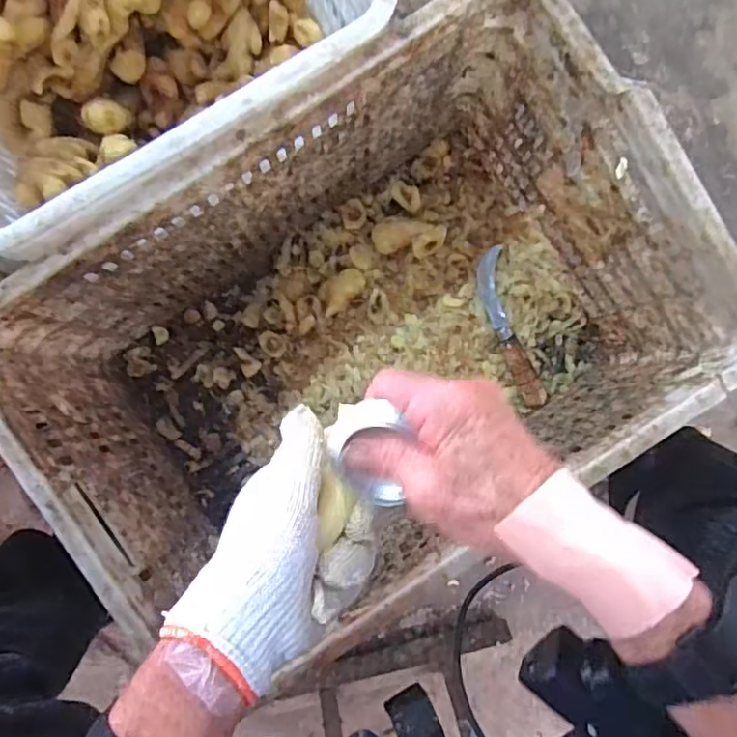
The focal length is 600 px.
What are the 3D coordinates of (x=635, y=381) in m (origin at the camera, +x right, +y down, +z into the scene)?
(0.250, 0.013, 0.560)

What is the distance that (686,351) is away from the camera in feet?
1.718

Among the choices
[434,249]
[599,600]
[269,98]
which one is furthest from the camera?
[434,249]

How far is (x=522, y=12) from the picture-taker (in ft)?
1.525

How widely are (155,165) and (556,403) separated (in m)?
0.459

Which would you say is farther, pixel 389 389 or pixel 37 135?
pixel 37 135

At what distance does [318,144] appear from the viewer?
1.630ft

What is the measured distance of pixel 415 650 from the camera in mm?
674

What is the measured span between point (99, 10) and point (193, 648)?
519 mm

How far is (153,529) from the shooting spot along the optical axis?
1.679ft

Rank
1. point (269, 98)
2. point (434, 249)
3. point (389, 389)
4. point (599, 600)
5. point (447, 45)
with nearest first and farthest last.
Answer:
point (599, 600) < point (389, 389) < point (269, 98) < point (447, 45) < point (434, 249)

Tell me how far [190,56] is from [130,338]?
0.987 feet

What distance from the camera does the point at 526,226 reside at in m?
0.657

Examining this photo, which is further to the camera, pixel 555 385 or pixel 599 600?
pixel 555 385

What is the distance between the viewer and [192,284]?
2.029 feet

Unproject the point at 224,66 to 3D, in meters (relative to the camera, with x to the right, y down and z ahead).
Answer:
(-0.145, -0.303, 0.614)

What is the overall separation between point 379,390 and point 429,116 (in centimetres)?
40.9

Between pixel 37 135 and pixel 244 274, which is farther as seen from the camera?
pixel 244 274

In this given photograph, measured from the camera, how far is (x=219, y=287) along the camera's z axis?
26.68 inches

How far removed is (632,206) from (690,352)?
0.135 m

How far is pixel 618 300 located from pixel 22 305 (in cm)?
53.3

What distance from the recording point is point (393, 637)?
69.1 cm

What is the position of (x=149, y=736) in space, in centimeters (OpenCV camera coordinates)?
(-9.7, 16.3, 25.7)
